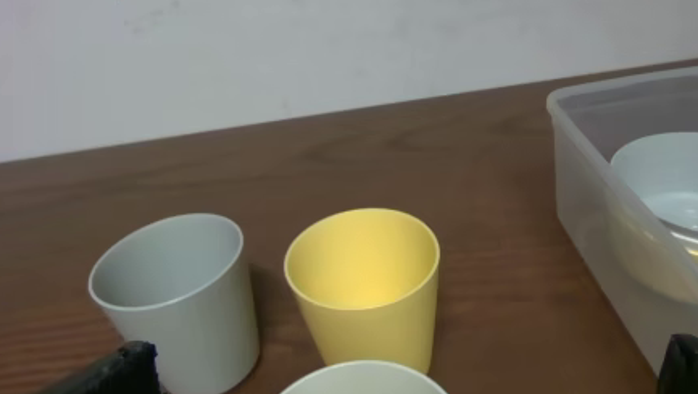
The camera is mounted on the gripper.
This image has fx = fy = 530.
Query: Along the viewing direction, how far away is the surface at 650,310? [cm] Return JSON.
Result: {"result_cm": 25.5}
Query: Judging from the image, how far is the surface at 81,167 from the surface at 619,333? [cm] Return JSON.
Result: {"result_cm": 53.7}
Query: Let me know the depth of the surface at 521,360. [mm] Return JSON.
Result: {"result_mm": 290}
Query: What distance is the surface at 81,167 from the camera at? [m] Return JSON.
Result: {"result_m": 0.580}
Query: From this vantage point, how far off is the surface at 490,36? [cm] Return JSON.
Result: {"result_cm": 55.2}
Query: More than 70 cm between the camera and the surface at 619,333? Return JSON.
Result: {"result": false}
